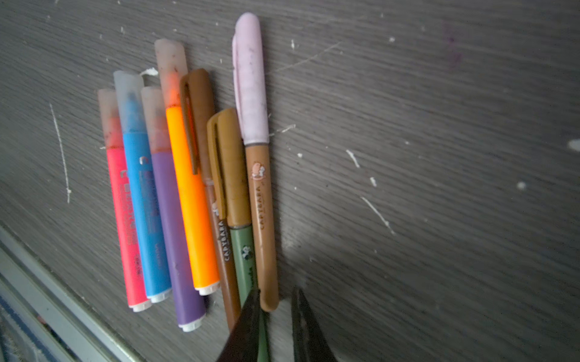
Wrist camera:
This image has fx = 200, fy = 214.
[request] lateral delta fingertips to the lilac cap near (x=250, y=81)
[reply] 1.2 cm to the left
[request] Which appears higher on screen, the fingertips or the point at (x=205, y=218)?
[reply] the point at (x=205, y=218)
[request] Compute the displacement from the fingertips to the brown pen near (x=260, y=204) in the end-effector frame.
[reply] 0.8 cm to the left, 3.3 cm up, 2.4 cm forward
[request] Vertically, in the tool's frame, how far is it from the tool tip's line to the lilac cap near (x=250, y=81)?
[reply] 8.4 cm up
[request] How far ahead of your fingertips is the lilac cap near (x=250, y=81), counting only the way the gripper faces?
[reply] 4.7 cm
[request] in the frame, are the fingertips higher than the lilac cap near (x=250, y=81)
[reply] no
